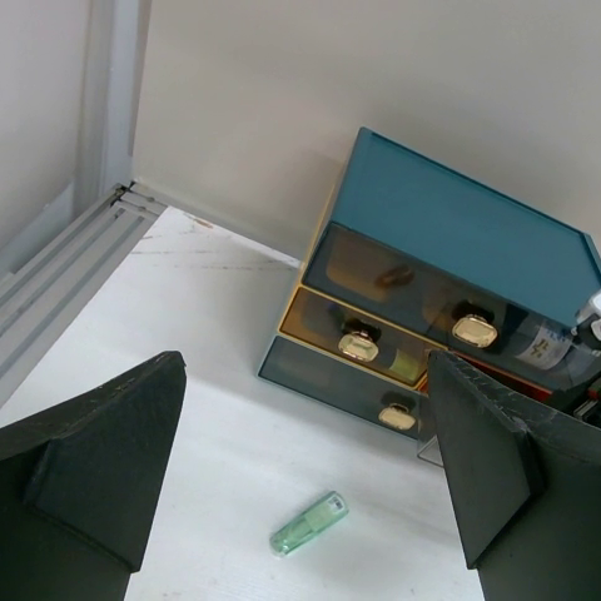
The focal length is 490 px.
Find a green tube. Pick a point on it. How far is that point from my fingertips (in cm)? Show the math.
Where the fingertips would meet: at (302, 360), depth ≈ 14.9 cm
Green tube: at (331, 507), depth ≈ 47.8 cm
Forward = object depth - fingertip depth = 47.8 - 14.9 = 32.9 cm
Right of the fingertips ≈ 1.5 cm
Down from the fingertips ≈ 18.0 cm
Straight-line distance = √(forward² + right² + down²) = √(32.9² + 1.5² + 18.0²) = 37.5 cm
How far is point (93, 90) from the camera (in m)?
0.701
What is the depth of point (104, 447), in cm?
9.6
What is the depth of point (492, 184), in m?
0.658
